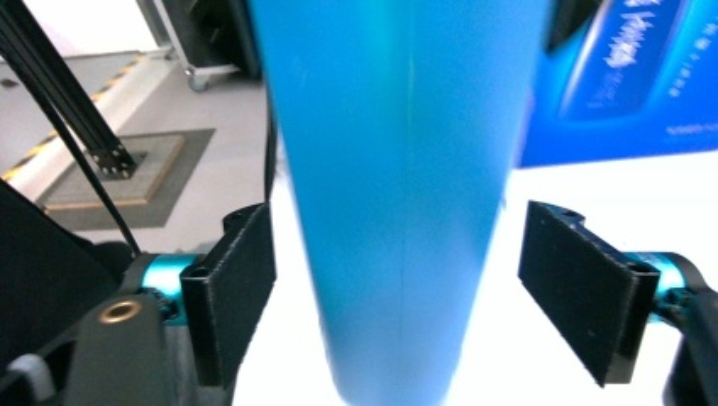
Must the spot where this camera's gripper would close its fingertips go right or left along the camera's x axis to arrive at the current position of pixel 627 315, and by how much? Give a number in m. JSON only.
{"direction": "right", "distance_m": 0.036}

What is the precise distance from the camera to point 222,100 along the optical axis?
86.45 inches

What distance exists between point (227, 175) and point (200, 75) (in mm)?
1219

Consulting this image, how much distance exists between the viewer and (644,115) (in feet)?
0.903

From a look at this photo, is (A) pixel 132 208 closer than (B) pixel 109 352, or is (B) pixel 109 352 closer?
(B) pixel 109 352

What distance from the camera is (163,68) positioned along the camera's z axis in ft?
8.791

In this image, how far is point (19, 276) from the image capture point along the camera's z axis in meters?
0.225

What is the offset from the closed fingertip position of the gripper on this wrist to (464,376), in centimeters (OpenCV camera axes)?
(4.9, 8.9, 8.8)

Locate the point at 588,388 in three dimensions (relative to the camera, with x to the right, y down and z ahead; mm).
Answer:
(119, 97, 190)

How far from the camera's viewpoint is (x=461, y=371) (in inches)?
7.99

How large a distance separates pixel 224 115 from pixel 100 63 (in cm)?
168.8

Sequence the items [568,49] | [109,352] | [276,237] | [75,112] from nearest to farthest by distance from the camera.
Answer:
[109,352] < [568,49] < [276,237] < [75,112]

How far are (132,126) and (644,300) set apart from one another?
2.454 metres

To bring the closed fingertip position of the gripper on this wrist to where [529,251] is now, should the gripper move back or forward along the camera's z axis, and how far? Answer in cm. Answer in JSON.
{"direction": "back", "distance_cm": 2.0}

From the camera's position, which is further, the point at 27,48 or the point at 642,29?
the point at 27,48

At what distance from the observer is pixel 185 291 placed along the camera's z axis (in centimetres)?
6.5

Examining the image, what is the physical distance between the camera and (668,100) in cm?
26.6

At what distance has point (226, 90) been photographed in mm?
2303

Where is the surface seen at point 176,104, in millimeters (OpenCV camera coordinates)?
(-1101, -598, 2224)

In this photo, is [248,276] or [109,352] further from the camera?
[248,276]

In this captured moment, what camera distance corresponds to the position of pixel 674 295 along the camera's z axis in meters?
0.062

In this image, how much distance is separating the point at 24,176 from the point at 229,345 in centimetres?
236.0

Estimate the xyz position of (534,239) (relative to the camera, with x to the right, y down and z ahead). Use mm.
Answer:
(43, 9, 90)

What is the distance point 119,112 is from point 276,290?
8.207 ft

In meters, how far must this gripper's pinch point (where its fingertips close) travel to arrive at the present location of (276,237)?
0.193

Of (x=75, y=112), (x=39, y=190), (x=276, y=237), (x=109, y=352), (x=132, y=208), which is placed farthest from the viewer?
(x=39, y=190)

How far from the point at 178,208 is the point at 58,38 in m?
2.488
